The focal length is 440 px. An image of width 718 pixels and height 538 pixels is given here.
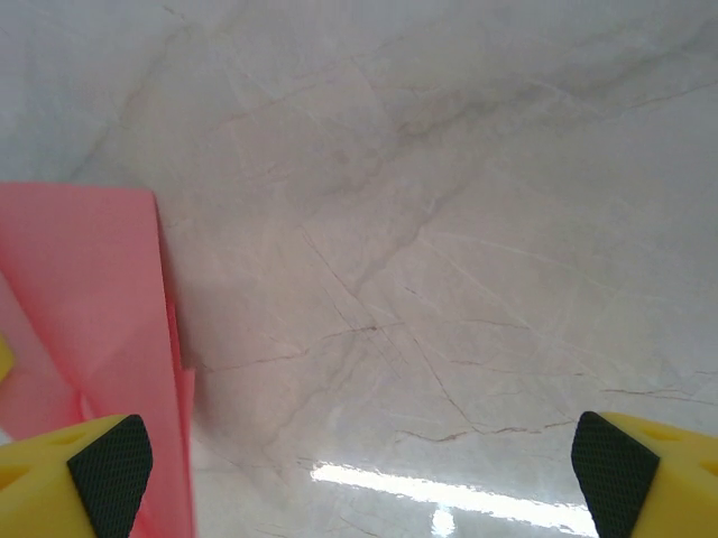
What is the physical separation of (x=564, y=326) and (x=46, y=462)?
0.153m

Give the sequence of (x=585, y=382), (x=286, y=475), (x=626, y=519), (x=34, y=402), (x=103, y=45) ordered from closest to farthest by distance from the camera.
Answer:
(x=626, y=519), (x=585, y=382), (x=34, y=402), (x=286, y=475), (x=103, y=45)

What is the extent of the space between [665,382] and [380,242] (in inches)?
4.43

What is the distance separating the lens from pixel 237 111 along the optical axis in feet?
0.710

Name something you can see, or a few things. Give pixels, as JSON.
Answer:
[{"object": "paper plane", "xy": [97, 314]}]

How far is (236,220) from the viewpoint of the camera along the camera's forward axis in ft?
0.718

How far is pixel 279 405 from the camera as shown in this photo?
21.2 centimetres

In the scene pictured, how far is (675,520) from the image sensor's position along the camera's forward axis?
6.5 cm

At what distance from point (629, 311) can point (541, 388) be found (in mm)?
41

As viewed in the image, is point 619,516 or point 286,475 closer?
point 619,516

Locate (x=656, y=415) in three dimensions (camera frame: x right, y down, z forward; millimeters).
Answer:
(102, 49, 147)

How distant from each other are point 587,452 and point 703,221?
98 mm

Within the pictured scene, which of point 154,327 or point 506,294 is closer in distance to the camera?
point 506,294

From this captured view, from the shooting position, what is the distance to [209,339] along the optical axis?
0.229 m

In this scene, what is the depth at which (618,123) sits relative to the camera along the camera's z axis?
148 mm

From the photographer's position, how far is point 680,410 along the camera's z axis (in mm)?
144

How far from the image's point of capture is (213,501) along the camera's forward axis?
232mm

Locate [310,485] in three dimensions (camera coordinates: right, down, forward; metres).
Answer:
(-0.020, 0.101, 0.206)
